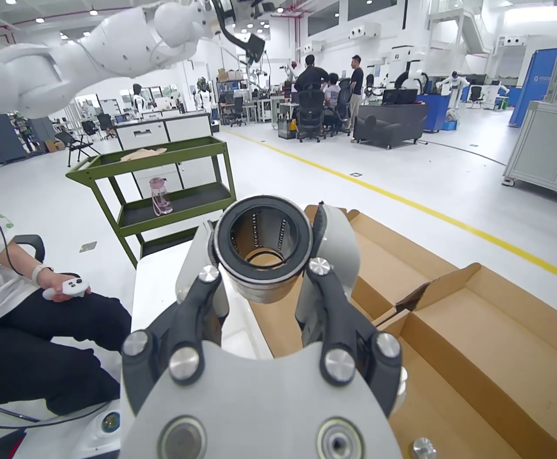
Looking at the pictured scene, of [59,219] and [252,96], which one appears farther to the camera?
[252,96]

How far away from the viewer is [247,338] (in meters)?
0.38

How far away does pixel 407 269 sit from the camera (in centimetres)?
47.2

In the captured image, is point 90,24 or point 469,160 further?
point 90,24

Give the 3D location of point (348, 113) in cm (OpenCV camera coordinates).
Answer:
(144.4, -201.7, 386.4)

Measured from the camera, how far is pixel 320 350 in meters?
0.06

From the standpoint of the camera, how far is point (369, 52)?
4.86m

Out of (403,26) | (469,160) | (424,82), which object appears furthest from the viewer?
(403,26)

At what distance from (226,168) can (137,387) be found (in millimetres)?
1123

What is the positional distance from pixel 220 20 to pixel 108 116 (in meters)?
5.76

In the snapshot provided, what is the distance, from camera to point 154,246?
1.33 metres

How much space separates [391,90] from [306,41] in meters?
4.17

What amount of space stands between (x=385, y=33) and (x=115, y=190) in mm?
6469

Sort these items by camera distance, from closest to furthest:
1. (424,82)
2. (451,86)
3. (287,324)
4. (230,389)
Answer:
(230,389)
(287,324)
(424,82)
(451,86)

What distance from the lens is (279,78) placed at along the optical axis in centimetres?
540.5

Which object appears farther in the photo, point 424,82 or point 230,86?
point 230,86

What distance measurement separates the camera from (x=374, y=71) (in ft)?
11.34

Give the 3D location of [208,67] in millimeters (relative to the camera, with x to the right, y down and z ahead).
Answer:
(-1680, -3995, 5313)

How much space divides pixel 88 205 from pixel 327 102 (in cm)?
387.2

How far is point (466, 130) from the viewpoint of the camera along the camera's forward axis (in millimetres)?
3324

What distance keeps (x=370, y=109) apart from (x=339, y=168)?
4.109ft

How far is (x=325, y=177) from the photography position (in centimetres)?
234.9

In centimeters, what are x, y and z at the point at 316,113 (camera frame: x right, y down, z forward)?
(76.2, -185.0, 356.8)
